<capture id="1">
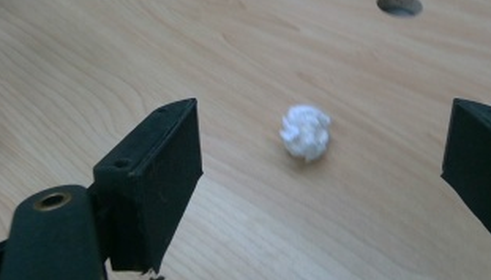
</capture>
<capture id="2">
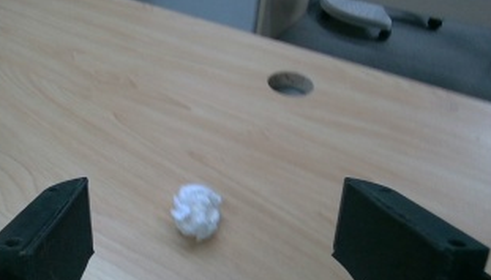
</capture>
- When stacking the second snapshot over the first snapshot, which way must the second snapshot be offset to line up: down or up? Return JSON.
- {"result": "up"}
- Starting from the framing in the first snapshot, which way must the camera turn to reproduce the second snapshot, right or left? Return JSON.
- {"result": "right"}
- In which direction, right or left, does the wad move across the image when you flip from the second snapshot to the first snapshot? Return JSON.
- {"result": "right"}
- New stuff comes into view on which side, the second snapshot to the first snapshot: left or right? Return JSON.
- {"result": "left"}
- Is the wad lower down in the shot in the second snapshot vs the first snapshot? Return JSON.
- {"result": "yes"}
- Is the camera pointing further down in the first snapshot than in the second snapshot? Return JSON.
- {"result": "yes"}
